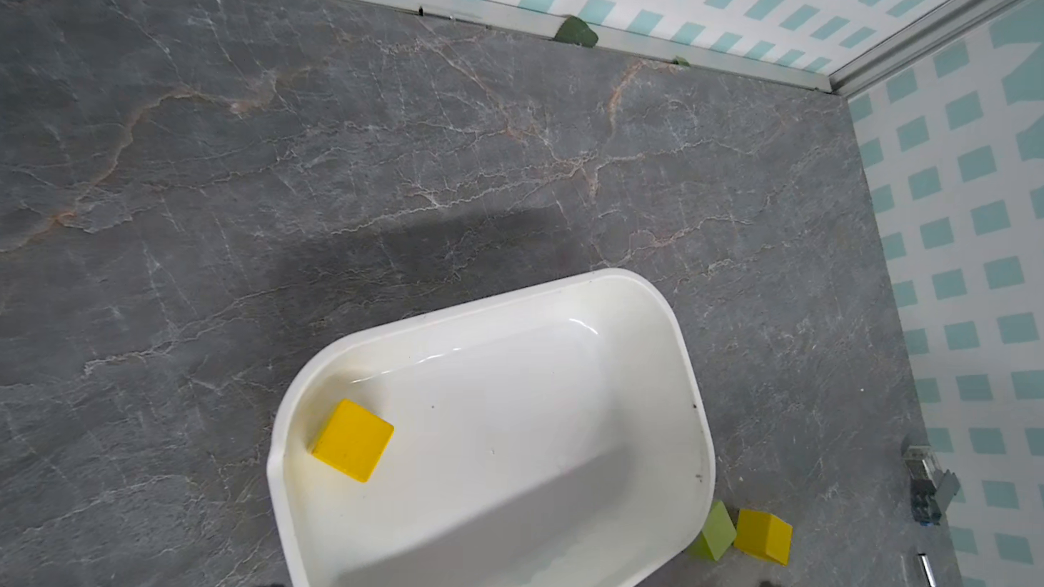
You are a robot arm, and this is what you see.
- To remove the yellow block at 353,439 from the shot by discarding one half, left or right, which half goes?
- Left.
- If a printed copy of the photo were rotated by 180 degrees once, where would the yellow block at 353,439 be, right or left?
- Right.
